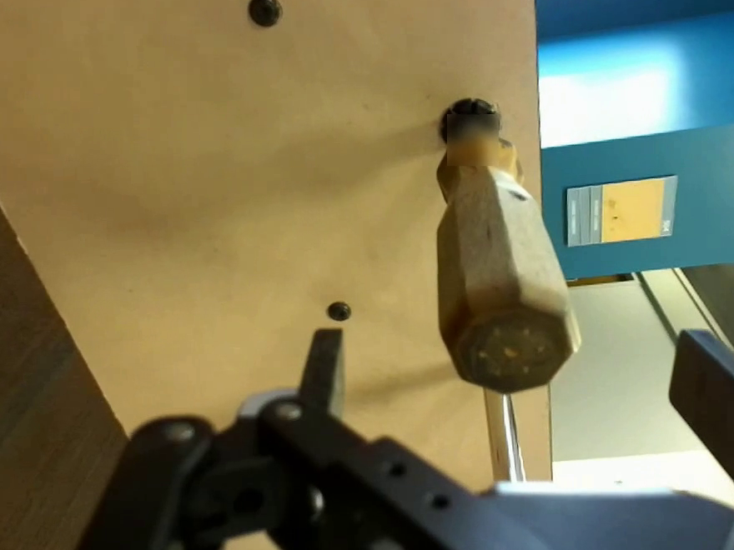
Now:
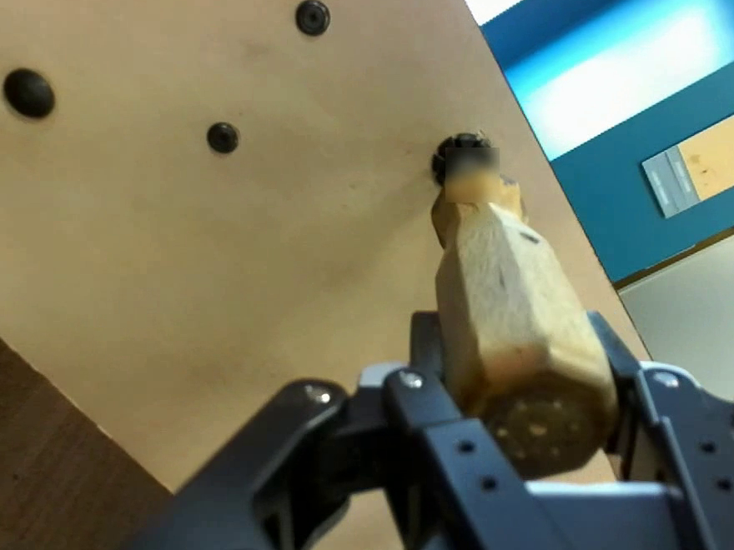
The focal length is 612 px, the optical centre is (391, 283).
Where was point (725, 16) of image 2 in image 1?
[685, 88]
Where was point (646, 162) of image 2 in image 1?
[571, 190]
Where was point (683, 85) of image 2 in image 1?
[629, 134]
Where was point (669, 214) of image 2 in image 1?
[571, 243]
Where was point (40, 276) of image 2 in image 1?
[19, 66]
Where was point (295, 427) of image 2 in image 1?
on the gripper
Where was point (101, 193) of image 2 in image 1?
[119, 11]
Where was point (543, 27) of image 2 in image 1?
hidden
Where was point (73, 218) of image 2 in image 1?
[80, 24]
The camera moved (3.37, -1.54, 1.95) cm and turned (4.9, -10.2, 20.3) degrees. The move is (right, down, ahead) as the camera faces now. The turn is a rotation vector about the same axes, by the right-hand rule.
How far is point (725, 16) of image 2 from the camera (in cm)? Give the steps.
Same point in image 1: (685, 88)
Lens distortion: small
Corrected for the turn = (685, 88) rotated by (-4.9, 10.2, -20.3) degrees = (732, 13)
Shift in x = 732 - 725 = 7 px, too small to triangulate
Estimated depth ≈ 226.1 cm
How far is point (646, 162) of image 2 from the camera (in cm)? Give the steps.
Same point in image 1: (571, 190)
Lens distortion: small
Corrected for the turn = (571, 190) rotated by (-4.9, 10.2, -20.3) degrees = (654, 159)
Shift in x = 654 - 646 = 8 px, too small to triangulate
Estimated depth ≈ 209.5 cm
